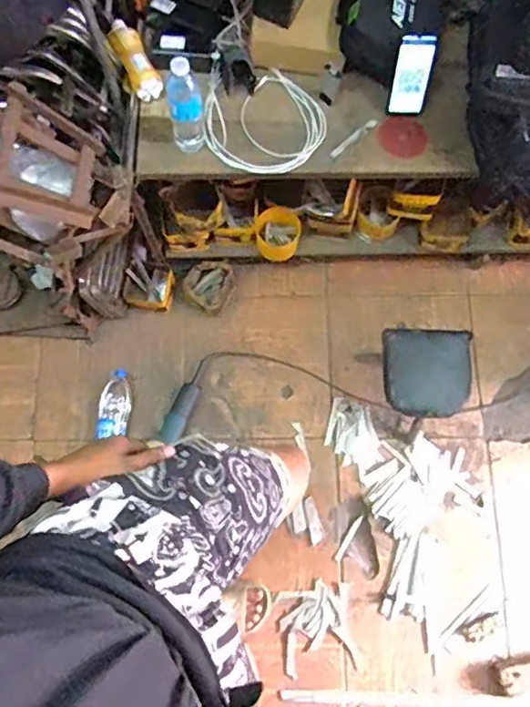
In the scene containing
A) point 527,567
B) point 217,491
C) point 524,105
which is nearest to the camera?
point 217,491

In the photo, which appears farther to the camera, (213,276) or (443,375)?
(213,276)

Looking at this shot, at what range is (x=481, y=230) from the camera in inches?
57.43

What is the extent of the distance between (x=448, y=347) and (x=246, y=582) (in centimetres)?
74.5

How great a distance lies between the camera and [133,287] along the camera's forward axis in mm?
1533

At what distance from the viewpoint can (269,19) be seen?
1.160 metres

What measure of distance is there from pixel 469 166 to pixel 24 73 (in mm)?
946

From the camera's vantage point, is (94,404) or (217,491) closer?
(217,491)

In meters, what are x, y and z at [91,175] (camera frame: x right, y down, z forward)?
(-0.328, -0.336, 1.051)

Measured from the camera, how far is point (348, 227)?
145.9cm

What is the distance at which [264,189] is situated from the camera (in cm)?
144.1

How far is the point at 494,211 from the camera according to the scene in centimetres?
141.8

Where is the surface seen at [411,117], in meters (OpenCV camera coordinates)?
(0.311, -0.503, 1.186)

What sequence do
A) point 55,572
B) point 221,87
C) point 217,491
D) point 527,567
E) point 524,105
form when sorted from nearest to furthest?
point 55,572 < point 217,491 < point 524,105 < point 221,87 < point 527,567

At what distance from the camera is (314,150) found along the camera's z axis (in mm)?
1161

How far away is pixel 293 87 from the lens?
1194 mm

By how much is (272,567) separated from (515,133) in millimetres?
1100

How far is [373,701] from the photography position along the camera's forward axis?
1.321m

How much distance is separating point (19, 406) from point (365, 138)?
1.104m

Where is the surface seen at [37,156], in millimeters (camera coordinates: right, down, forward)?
(-441, -383, 1081)

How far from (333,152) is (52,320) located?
865 millimetres

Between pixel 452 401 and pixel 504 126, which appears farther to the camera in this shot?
pixel 452 401

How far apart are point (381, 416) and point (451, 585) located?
0.447 meters
